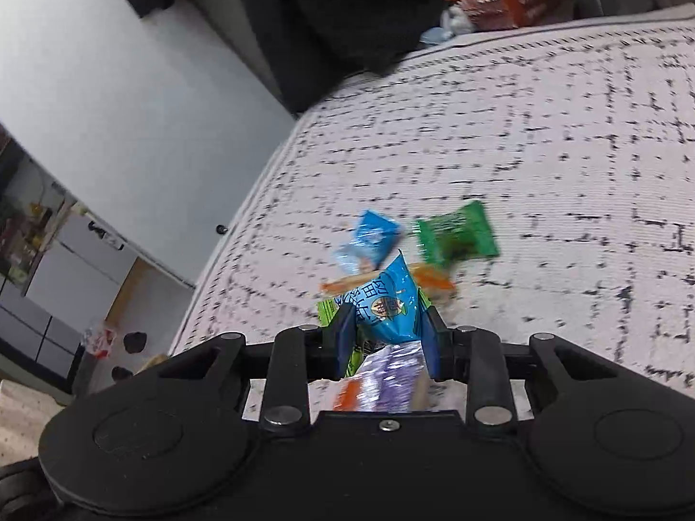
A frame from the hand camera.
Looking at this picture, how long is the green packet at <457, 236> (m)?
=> 0.057 meters
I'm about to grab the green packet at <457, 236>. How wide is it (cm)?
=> 3.7 centimeters
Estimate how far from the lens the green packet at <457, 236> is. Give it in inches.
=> 10.0 inches
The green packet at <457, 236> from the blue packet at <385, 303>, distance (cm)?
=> 13.3 centimeters
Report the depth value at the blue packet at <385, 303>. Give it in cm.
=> 13.3 centimeters
